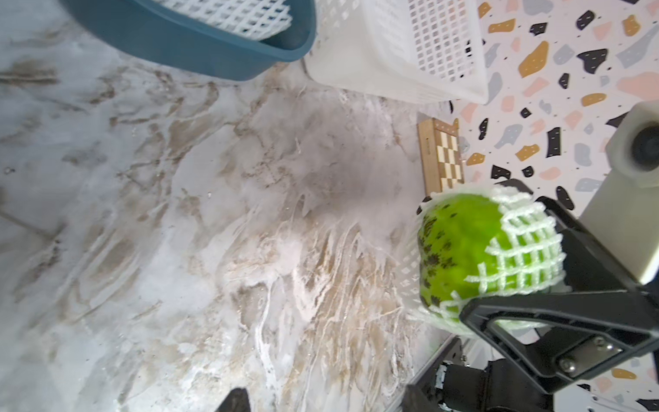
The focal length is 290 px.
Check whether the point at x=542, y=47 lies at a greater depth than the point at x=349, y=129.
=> Yes.
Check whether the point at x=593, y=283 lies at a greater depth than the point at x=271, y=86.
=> No.
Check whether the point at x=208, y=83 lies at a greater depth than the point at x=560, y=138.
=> No.
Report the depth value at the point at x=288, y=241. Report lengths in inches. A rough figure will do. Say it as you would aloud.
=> Eleven inches.
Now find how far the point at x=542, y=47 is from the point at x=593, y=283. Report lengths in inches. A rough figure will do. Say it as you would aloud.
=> Twenty-four inches.
